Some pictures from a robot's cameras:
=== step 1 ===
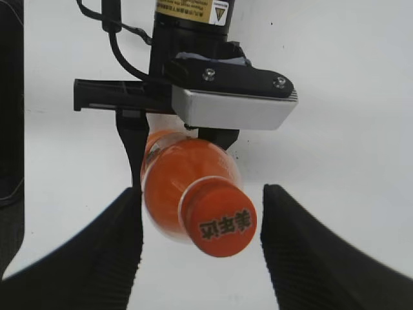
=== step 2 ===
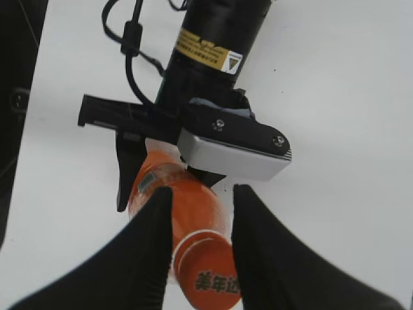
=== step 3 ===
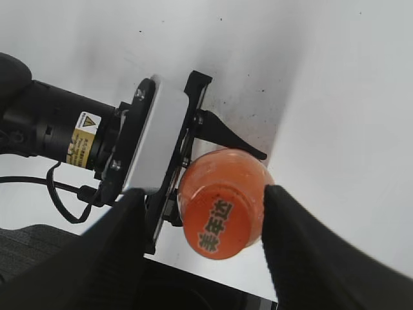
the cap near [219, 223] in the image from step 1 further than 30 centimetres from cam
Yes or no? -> No
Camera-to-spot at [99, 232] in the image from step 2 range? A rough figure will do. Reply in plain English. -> Maybe 40 centimetres.
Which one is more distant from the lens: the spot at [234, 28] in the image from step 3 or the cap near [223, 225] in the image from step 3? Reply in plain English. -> I think the spot at [234, 28] in the image from step 3.
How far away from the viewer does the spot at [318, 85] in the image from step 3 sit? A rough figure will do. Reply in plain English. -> The camera is 39 centimetres from the spot at [318, 85] in the image from step 3.
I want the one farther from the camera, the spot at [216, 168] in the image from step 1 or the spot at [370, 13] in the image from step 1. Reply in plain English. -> The spot at [370, 13] in the image from step 1 is deeper.
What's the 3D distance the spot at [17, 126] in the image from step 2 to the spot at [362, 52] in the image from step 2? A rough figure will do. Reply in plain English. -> Roughly 48 centimetres in a straight line.
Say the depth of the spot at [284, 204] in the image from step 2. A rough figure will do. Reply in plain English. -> 46 centimetres.
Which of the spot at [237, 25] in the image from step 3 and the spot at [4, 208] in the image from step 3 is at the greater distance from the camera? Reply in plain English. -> It would be the spot at [4, 208] in the image from step 3.
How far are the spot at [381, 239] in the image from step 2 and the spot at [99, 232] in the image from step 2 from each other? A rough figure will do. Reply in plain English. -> That's roughly 43 centimetres.
